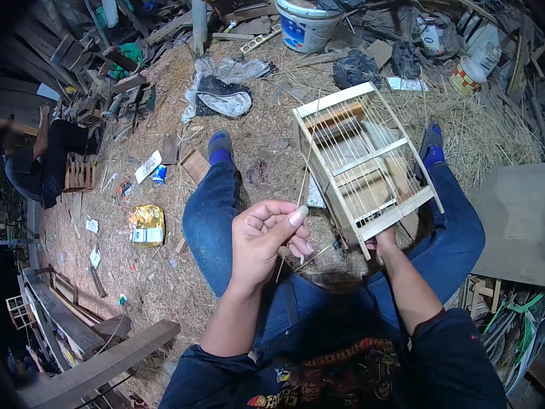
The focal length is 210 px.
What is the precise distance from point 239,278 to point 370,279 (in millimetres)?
403

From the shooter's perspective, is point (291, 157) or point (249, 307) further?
point (291, 157)

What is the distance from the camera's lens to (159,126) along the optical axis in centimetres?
99.4

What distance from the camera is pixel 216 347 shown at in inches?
11.83

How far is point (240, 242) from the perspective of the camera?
258 mm

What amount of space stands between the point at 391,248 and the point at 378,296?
12.2cm

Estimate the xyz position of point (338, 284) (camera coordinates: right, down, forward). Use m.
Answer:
(0.199, 0.245, 0.588)

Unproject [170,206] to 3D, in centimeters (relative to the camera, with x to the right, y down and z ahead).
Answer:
(-52.7, 0.7, 99.4)

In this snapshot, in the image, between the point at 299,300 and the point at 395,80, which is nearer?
the point at 299,300

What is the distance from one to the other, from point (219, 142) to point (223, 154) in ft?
0.216

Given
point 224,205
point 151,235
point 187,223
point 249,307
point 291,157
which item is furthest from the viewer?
point 151,235

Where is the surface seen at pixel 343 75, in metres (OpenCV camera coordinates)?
(0.299, -0.561, 0.747)

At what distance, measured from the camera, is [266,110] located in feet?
2.938

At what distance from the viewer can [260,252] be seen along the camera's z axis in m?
0.248

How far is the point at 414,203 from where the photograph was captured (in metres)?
0.367

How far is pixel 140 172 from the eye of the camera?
1031mm

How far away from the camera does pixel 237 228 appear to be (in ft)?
0.861

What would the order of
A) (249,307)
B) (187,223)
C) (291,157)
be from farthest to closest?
(291,157) → (187,223) → (249,307)

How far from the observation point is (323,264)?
0.797 meters

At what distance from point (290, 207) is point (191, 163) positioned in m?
0.827

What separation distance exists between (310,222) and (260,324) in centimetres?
47.3

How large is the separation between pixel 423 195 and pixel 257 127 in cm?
75.3

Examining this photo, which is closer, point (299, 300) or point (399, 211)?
point (399, 211)
